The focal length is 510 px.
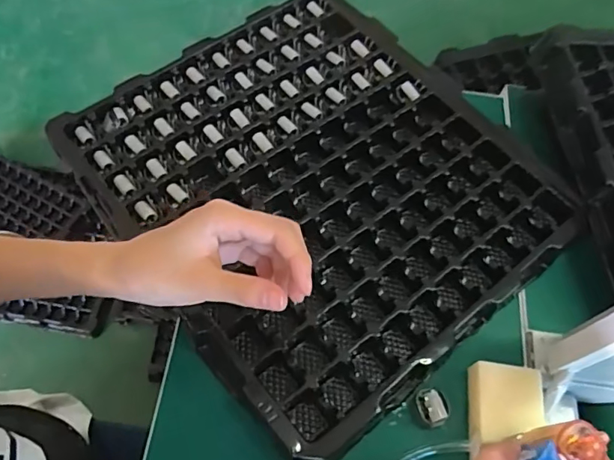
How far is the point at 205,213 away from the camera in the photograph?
0.992ft

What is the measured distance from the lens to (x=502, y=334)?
44.1 cm

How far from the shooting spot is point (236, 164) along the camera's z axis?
1.590ft

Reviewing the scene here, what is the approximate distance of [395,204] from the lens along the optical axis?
464 mm

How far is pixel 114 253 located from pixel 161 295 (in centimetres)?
4.2

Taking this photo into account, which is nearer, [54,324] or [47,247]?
[47,247]

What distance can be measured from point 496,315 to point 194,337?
0.263 m

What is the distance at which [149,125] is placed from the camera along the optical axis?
1.635 feet

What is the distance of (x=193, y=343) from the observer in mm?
409

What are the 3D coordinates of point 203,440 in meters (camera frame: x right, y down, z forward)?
(-0.080, 0.163, 0.381)

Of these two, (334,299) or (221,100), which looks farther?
(221,100)

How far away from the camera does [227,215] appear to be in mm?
298

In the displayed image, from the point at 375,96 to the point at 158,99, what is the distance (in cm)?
22.2

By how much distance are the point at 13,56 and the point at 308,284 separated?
1754mm

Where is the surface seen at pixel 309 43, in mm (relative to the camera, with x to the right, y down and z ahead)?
(2, -204, 563)

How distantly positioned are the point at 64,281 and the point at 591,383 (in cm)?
41.4

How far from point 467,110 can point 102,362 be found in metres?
0.987

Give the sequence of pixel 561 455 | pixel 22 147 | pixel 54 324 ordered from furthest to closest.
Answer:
pixel 22 147 > pixel 54 324 > pixel 561 455

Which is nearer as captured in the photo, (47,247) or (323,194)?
(47,247)

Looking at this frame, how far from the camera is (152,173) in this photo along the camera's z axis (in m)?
0.473

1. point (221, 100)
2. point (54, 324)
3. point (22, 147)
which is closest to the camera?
point (221, 100)

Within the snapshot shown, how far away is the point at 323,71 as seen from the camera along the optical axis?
539 millimetres

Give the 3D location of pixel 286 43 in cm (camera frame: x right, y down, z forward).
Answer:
(-2.3, -20.3, 55.7)
